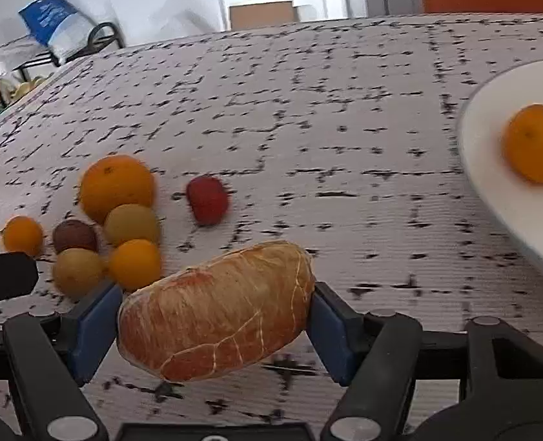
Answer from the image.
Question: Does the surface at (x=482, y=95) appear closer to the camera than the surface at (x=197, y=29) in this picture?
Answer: Yes

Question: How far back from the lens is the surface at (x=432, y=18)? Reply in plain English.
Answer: The range from the camera to the surface at (x=432, y=18) is 0.437 meters.

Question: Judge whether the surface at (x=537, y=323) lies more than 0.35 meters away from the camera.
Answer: No

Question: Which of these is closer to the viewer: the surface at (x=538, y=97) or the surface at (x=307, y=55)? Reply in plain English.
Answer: Measured from the camera, the closer of the surface at (x=538, y=97) and the surface at (x=307, y=55) is the surface at (x=538, y=97).

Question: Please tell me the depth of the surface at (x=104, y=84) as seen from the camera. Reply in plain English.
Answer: From the viewpoint of this photo, the surface at (x=104, y=84) is 0.452 meters away.

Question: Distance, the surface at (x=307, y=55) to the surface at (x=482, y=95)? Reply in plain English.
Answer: The straight-line distance between the surface at (x=307, y=55) and the surface at (x=482, y=95) is 0.206 meters.

